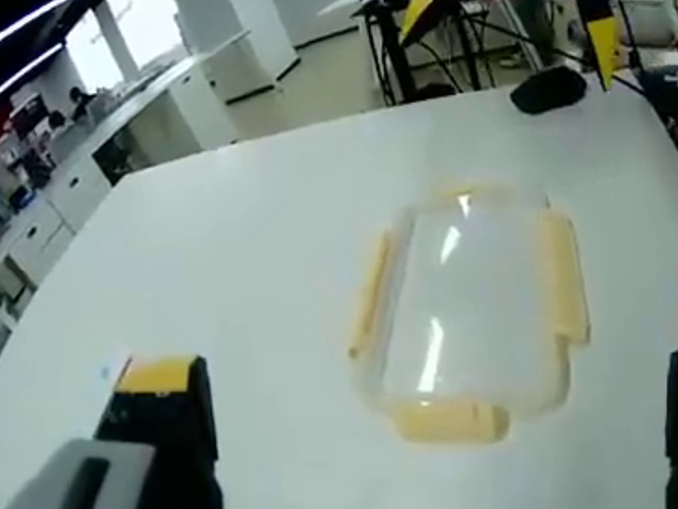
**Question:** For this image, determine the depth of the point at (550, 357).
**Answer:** Roughly 21cm from the viewpoint.

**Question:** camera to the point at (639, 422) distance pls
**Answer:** Maybe 16cm.

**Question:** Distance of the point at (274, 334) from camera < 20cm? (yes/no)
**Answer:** No.

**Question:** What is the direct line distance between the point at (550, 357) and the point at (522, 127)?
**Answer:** ~28cm

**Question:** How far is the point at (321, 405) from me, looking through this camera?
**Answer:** Roughly 27cm from the viewpoint.

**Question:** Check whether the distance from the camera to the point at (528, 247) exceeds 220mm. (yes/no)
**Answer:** Yes.

